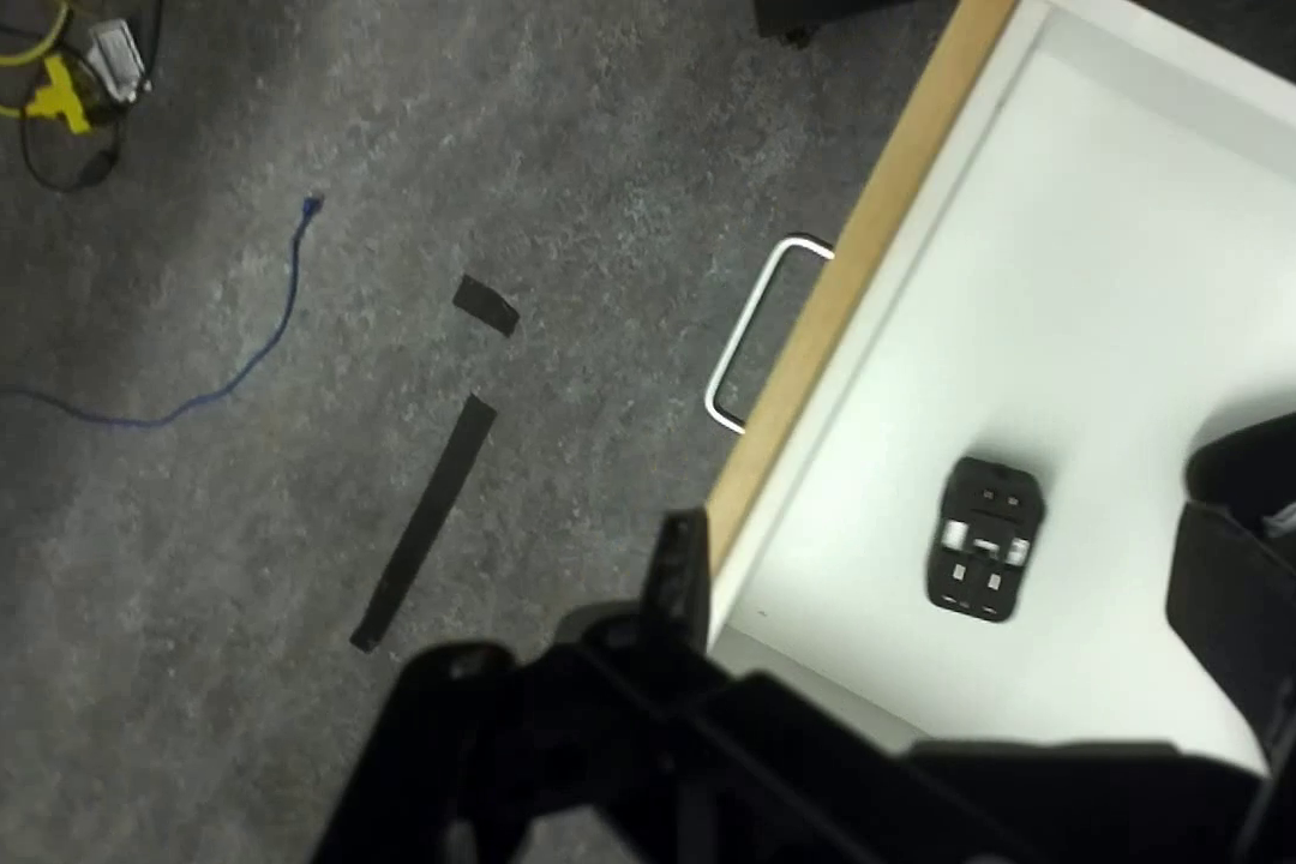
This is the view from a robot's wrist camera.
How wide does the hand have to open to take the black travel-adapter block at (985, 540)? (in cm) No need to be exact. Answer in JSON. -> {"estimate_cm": 5}
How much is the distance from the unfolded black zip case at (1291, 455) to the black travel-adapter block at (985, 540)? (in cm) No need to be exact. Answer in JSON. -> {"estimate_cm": 16}
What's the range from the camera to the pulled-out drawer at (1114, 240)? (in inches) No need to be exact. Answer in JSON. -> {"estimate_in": 18}
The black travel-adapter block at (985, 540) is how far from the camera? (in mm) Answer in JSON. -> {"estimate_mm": 464}
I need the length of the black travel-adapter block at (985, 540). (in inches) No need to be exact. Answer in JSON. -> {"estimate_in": 3}
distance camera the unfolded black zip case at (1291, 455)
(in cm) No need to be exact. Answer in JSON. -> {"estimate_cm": 45}
